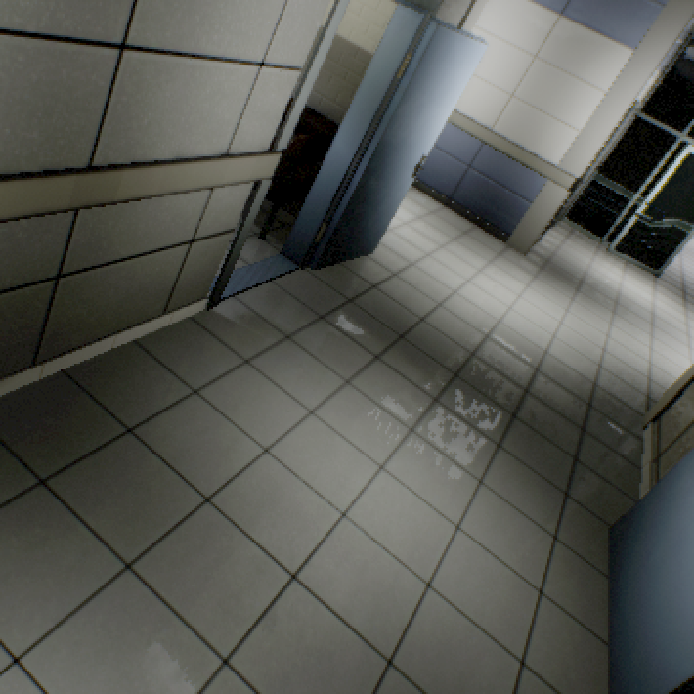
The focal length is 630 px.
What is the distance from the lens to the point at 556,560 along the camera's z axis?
3.68m

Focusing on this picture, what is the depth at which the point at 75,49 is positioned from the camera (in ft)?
6.26

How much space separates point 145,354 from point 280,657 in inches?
67.1

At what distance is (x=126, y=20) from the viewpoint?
2.01m

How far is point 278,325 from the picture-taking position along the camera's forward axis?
425 centimetres

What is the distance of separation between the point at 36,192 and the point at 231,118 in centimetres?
114

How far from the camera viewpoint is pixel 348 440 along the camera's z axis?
3631mm

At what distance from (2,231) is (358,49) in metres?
3.93

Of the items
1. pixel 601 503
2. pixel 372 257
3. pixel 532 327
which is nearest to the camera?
pixel 601 503

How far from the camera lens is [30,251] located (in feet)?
7.58

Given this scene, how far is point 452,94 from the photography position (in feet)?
16.6

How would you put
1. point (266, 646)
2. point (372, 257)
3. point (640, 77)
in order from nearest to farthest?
1. point (266, 646)
2. point (372, 257)
3. point (640, 77)

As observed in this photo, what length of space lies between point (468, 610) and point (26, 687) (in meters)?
1.93

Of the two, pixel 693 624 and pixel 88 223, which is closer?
pixel 88 223

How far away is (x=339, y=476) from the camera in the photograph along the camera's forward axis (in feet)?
11.0

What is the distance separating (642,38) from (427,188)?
296 centimetres

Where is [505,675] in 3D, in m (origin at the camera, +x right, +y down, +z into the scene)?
(0.66, 1.41, 2.88)

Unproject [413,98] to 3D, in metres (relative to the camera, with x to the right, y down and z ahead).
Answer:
(0.47, -1.82, 4.52)

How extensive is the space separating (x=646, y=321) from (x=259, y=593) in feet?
24.0

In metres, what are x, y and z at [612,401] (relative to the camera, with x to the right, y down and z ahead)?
(2.32, 0.46, 5.84)

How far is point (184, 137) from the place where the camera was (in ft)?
8.86

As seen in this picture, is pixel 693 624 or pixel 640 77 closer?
pixel 693 624

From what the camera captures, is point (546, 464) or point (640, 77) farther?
point (640, 77)
